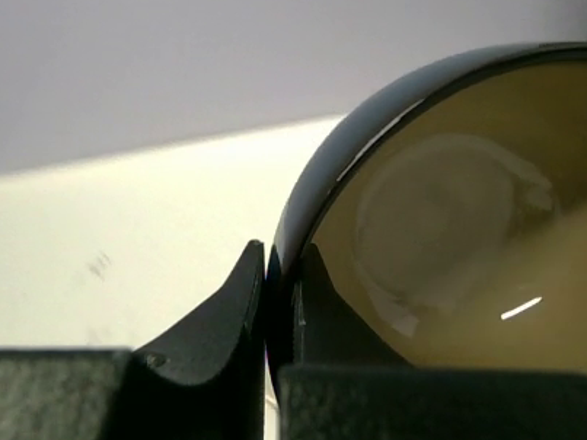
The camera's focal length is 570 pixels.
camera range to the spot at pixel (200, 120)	65 cm
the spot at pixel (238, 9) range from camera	56 cm
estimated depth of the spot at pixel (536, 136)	15 cm
